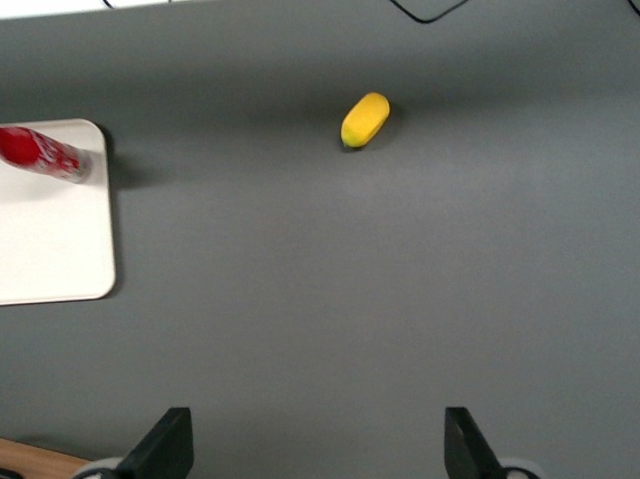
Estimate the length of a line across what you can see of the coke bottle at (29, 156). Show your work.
True size ≈ 5.1 cm
Edge pixels: (26, 170), (36, 131)
Apparent size = √((36 − 26)² + (170 − 131)²) = 40 px
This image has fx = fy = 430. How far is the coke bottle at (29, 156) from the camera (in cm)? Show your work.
Depth = focal length × true size ÷ apparent size = 430 × 5.1 ÷ 40 = 54.8 cm
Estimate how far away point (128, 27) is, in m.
0.64
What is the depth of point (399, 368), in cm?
64.5
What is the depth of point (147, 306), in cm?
64.6
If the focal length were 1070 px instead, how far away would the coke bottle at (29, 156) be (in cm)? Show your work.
Depth = focal length × true size ÷ apparent size = 1070 × 5.1 ÷ 40 = 136.4 cm
